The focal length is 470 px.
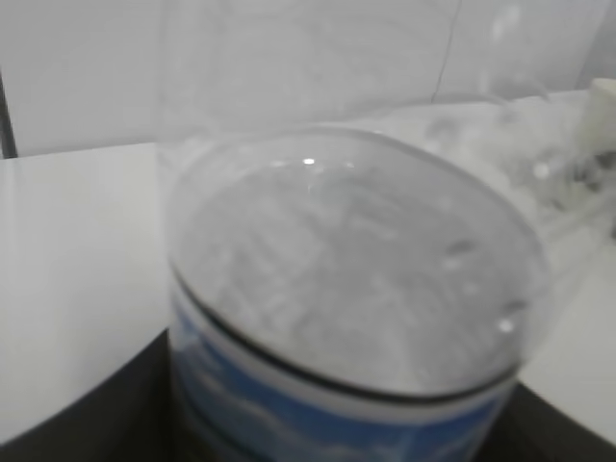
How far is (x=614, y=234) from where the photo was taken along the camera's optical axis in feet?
1.08

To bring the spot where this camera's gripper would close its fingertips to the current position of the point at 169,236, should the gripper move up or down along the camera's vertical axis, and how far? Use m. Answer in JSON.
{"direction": "up", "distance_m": 0.023}

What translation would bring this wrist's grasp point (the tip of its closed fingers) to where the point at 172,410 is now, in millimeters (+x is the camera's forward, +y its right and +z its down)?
(-25, -30, 4)

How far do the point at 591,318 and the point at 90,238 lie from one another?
0.26 meters

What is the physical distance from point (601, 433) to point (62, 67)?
13.46 inches

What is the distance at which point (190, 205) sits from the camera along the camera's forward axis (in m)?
0.29

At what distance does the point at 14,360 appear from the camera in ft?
0.59

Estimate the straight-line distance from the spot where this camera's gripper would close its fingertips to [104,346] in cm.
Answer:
11.2

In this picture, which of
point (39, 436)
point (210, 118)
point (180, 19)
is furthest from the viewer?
point (210, 118)

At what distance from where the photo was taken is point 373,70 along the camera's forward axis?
43.3 cm

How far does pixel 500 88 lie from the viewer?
1.791 ft

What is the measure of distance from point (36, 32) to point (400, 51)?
297 mm

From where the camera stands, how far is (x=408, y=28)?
432 mm

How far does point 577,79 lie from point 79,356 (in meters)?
0.66

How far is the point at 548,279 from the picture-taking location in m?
0.28

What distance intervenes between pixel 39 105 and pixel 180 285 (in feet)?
0.55

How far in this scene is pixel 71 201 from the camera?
0.886 feet

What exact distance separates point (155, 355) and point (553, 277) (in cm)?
26.0

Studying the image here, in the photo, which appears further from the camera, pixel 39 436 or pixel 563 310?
pixel 563 310

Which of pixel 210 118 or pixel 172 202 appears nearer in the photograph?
pixel 172 202

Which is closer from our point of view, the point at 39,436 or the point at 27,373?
the point at 39,436

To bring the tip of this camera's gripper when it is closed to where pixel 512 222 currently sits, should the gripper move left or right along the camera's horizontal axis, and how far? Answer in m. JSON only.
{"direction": "right", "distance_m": 0.138}

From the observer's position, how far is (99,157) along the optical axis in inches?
12.49

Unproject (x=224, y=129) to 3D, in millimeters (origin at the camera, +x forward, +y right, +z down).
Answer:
(365, -64, -66)

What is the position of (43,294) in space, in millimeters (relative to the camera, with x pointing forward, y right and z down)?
(210, -116, 35)

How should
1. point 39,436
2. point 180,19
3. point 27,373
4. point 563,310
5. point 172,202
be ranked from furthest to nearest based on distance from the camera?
1. point 180,19
2. point 172,202
3. point 563,310
4. point 27,373
5. point 39,436

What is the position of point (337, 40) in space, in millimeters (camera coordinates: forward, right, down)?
(396, 24, -145)
